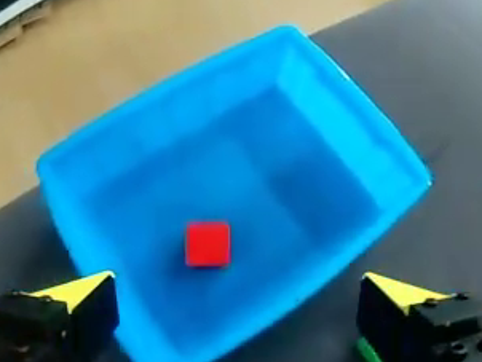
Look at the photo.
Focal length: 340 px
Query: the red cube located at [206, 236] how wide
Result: 2.9 cm
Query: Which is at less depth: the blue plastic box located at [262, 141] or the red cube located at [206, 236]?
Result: the red cube
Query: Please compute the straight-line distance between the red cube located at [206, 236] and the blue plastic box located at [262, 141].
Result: 10.4 cm
